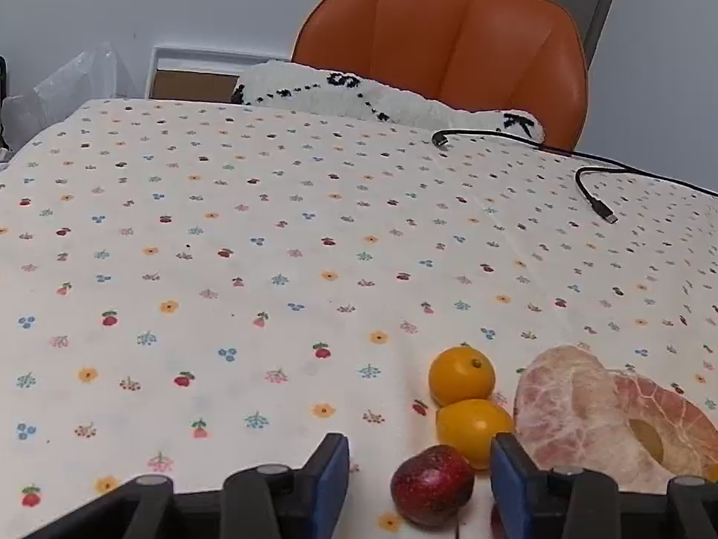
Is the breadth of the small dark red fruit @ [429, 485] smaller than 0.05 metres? yes
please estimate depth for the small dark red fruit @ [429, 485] around 15.8 centimetres
